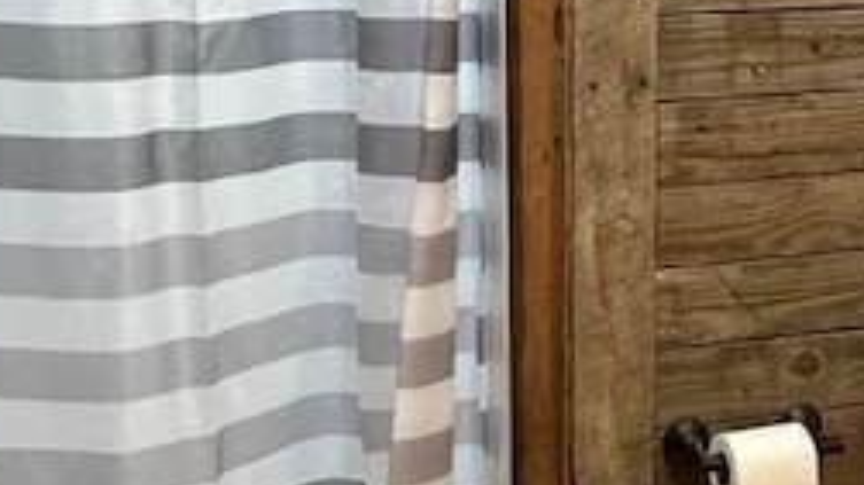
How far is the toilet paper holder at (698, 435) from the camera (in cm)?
188.0
